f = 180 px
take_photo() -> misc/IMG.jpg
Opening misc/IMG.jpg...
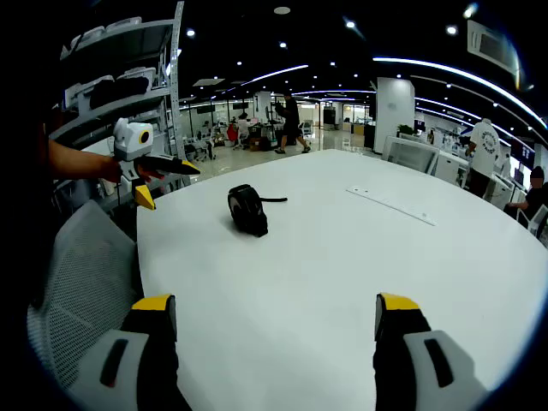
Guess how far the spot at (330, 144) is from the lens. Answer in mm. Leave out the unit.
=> 4796
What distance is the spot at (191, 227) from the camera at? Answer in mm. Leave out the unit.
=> 387
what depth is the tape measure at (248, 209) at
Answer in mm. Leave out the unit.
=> 335
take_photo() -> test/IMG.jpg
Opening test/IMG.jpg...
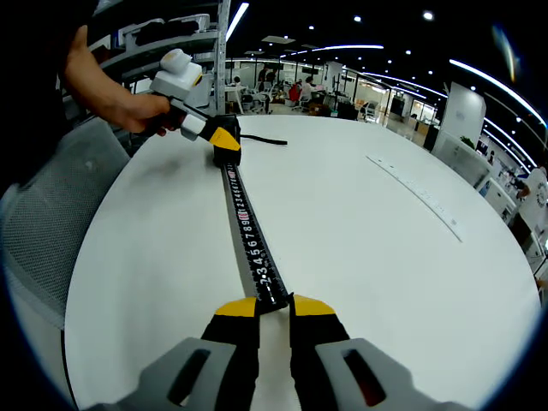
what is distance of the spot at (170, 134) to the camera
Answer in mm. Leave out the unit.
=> 464
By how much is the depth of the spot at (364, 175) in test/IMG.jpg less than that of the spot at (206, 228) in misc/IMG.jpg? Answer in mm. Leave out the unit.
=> 64
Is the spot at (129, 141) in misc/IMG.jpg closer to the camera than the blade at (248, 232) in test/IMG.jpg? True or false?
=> false
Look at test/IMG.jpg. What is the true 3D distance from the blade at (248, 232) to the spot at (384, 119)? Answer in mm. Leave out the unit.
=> 6491
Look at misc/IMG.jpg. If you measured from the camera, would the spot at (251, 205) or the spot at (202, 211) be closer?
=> spot at (251, 205)
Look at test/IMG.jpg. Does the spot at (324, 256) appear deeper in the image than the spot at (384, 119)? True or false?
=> false
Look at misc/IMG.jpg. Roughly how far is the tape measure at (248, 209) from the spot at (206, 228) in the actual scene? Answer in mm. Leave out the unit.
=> 121
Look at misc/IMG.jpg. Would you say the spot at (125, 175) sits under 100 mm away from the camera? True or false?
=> false
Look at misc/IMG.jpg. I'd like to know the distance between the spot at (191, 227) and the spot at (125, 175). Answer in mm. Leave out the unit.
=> 196
